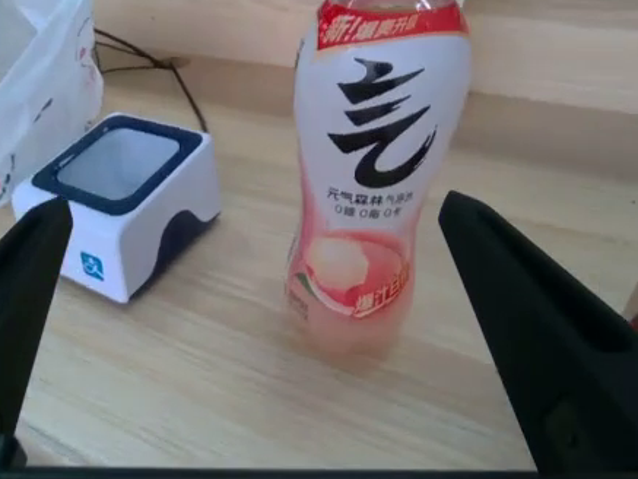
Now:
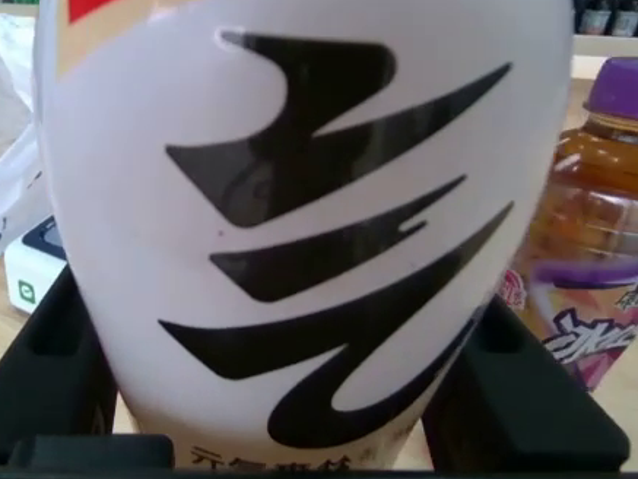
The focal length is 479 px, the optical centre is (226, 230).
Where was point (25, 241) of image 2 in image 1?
[35, 182]
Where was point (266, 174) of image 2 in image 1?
moved
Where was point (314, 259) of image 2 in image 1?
moved
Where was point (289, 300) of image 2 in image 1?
moved
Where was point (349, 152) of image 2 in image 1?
moved
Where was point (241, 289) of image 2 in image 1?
moved
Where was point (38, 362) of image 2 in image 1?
on the gripper
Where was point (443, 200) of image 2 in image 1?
moved
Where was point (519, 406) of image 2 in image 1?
on the gripper
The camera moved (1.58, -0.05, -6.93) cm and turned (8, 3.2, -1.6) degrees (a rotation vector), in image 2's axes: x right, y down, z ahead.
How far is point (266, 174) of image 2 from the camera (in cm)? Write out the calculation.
In image 1: it moved, so can't triangulate
Depth ≈ 5.4 cm
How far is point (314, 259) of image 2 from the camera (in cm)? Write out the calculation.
In image 1: it moved, so can't triangulate
Depth ≈ 6.0 cm
